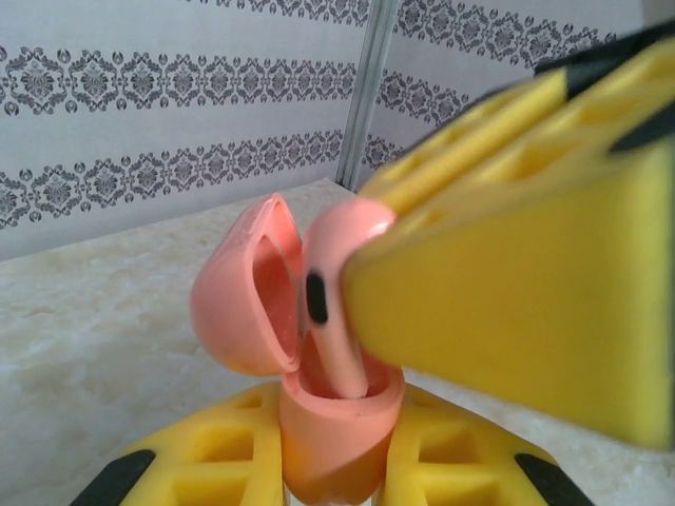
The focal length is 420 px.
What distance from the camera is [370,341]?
2.37 inches

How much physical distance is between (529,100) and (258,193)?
73.7 cm

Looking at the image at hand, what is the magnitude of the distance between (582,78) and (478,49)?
2.337 ft

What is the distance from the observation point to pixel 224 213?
698 millimetres

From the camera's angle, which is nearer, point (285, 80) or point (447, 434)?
point (447, 434)

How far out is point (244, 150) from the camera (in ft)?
2.354

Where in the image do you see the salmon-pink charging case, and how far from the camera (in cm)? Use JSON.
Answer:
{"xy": [335, 432], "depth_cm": 6.3}

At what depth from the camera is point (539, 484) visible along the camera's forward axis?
0.181ft

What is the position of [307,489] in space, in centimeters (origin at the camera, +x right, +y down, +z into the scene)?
(-0.4, 4.0, 7.1)

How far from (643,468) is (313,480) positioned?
508 millimetres

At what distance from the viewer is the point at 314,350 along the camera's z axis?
0.235 ft

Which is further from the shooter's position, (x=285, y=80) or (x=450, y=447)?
(x=285, y=80)

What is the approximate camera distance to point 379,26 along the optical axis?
78.2 centimetres

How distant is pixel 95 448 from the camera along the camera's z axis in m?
0.335

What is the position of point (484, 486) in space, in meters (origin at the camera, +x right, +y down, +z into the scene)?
(0.021, 0.031, 0.056)

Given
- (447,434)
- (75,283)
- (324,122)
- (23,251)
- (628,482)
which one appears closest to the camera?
(447,434)

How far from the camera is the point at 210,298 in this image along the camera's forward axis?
6.2 centimetres

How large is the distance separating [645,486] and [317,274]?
51.3 cm
